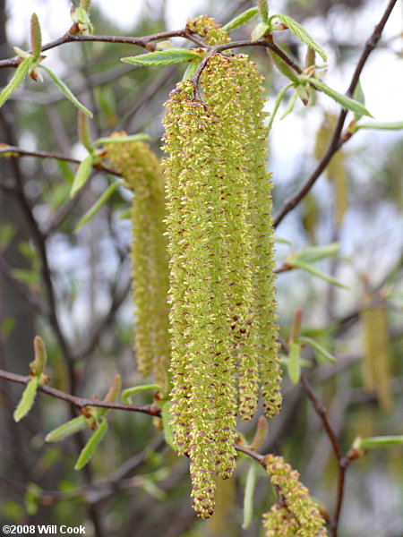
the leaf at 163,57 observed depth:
6.4 in
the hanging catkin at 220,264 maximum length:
3.2 in
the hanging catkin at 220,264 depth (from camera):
5.9 in
